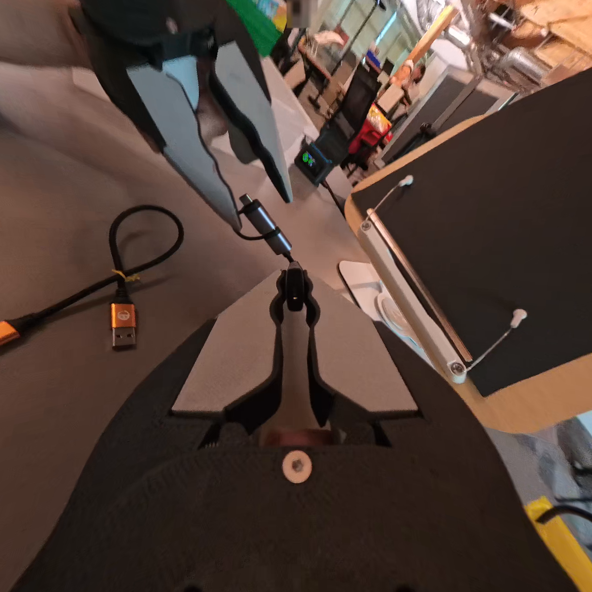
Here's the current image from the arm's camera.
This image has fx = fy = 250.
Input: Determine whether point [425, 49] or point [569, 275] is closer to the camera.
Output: Point [569, 275]
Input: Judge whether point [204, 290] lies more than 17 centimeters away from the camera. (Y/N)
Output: Y
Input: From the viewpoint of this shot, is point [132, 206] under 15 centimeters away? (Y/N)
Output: N
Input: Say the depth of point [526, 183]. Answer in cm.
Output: 29 centimeters
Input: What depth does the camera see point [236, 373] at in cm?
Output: 7 centimeters
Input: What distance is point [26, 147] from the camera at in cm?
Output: 20 centimeters
